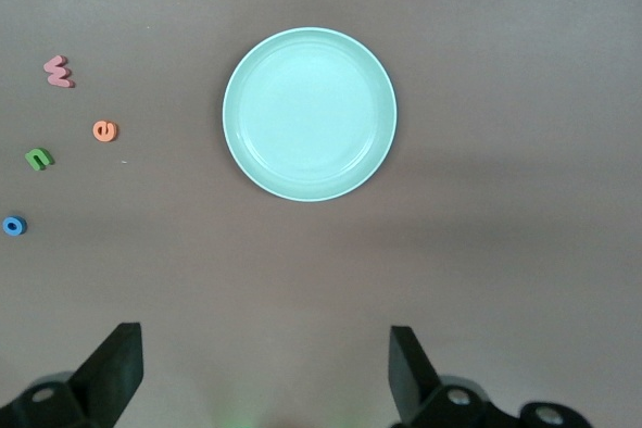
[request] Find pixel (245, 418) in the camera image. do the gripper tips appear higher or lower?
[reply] Higher
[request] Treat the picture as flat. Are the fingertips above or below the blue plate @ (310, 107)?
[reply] Below
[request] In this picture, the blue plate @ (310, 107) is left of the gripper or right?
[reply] Right
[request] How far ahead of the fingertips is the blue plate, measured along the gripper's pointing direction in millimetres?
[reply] 345 mm
